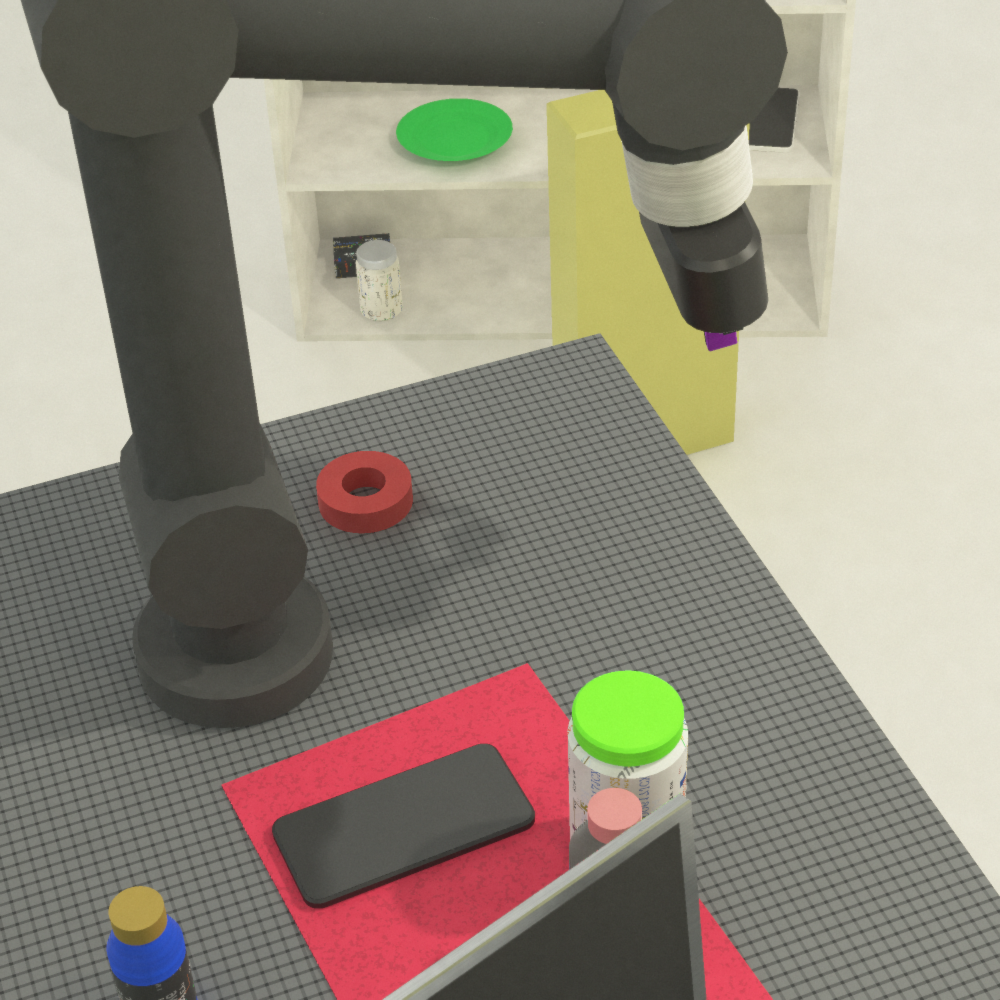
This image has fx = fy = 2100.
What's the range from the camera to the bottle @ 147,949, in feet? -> roughly 3.7 ft
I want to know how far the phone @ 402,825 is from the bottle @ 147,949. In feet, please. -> roughly 0.7 ft
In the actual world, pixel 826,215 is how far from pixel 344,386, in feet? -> roughly 2.4 ft
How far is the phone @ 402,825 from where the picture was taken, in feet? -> roughly 4.2 ft
